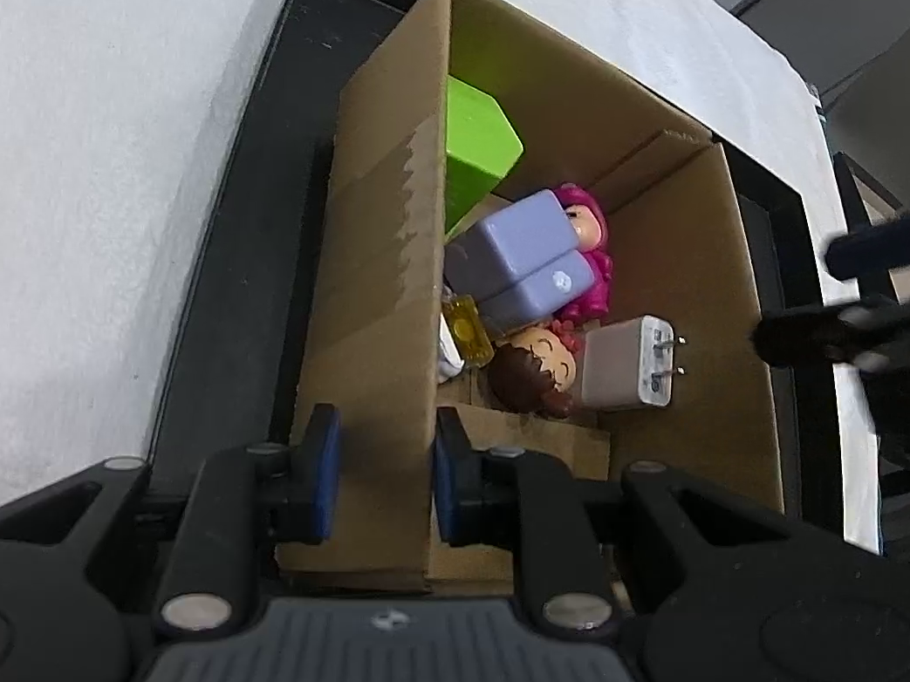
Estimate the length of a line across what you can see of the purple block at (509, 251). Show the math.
Real span ≈ 2.6 cm
Endpoints: (487, 216), (525, 277)
Span in the image = √((525 - 487)² + (277 - 216)²) = 72 px
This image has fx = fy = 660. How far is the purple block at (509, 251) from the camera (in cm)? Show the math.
Distance = focal length × real span / span in the image = 660 × 2.6 / 72 = 23.8 cm
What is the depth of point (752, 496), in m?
0.20
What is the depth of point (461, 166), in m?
0.23
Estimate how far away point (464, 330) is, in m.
0.24
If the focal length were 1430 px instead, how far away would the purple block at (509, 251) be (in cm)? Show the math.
Distance = focal length × real span / span in the image = 1430 × 2.6 / 72 = 51.6 cm
